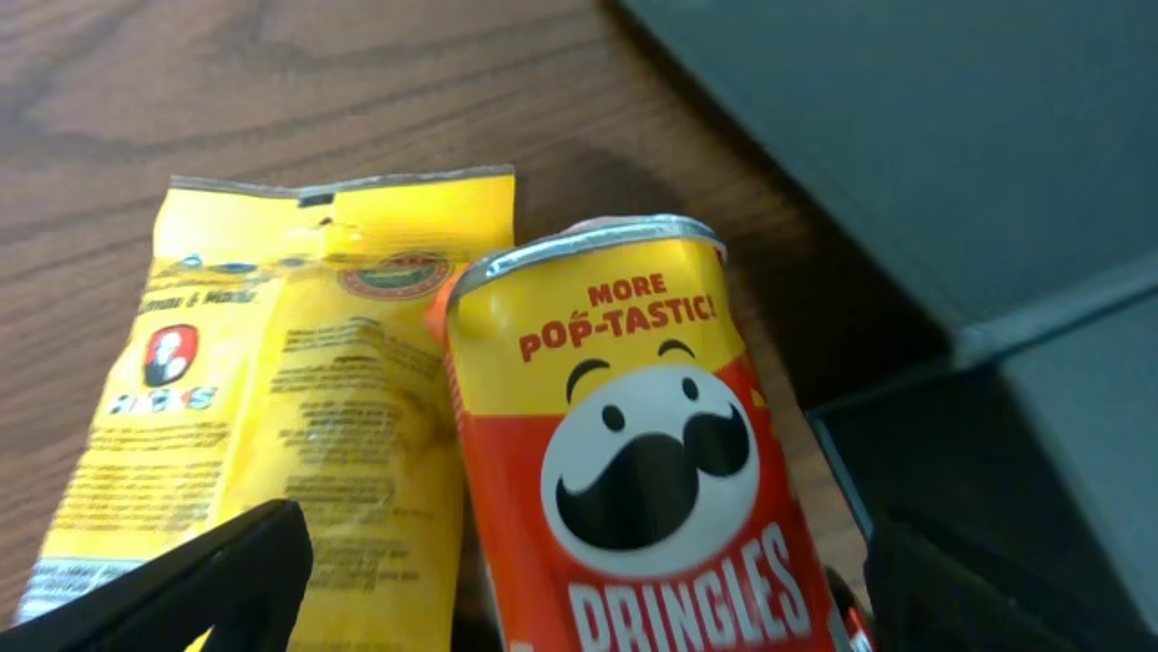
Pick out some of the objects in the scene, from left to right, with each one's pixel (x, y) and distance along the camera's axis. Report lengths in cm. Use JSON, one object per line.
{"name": "yellow snack packet", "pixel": [281, 345], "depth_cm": 14.6}
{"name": "red Pringles can", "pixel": [626, 469], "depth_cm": 9.8}

